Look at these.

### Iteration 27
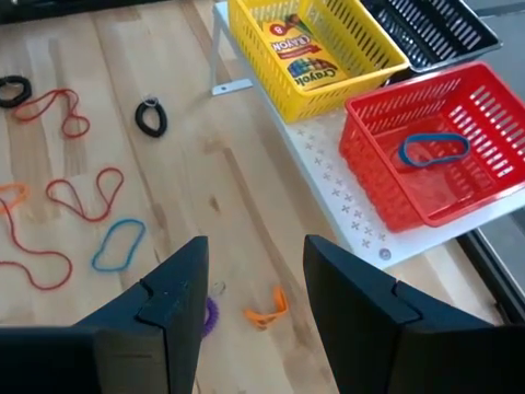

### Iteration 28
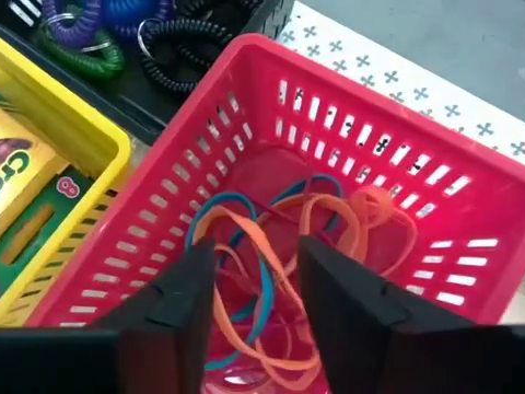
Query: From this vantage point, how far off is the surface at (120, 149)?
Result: About 4.7 in.
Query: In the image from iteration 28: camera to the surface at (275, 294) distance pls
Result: 5.7 in or so.
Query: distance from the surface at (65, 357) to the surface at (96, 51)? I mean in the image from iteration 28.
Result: About 7.6 in apart.
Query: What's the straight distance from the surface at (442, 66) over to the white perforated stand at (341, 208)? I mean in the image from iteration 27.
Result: I get 6.1 in.
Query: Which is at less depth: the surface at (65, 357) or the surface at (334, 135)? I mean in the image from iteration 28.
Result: The nearer one is the surface at (65, 357).
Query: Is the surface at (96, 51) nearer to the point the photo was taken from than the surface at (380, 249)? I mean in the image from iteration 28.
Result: nope
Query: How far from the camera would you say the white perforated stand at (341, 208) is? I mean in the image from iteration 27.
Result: Roughly 11.8 in.
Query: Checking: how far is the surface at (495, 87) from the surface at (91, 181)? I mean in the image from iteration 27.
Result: Somewhere around 16.6 in.
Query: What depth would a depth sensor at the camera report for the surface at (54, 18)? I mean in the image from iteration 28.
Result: 7.1 in or so.
